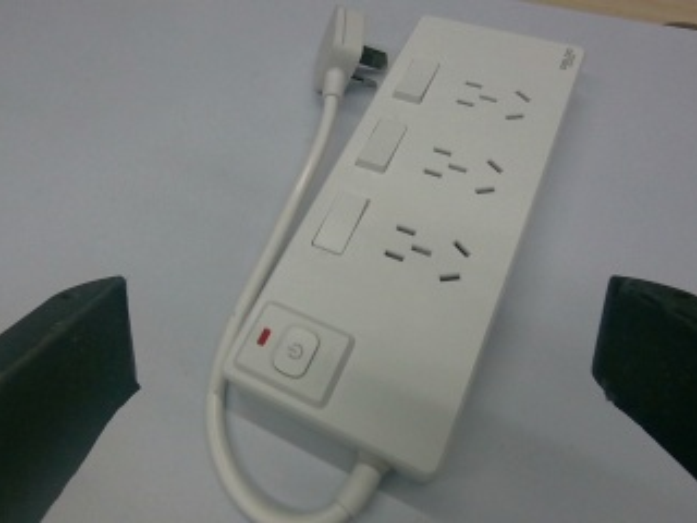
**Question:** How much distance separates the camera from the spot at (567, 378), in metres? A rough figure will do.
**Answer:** Depth: 0.19m.

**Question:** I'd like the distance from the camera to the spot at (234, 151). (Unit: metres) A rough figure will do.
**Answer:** The spot at (234, 151) sits about 0.25m away.

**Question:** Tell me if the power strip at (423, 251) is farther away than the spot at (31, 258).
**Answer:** No.

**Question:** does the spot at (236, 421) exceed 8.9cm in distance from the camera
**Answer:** Yes.

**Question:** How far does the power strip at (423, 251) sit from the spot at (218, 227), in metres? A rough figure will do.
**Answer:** About 0.10m, straight-line.

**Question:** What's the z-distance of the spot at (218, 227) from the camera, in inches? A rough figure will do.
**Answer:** The camera is 9in from the spot at (218, 227).

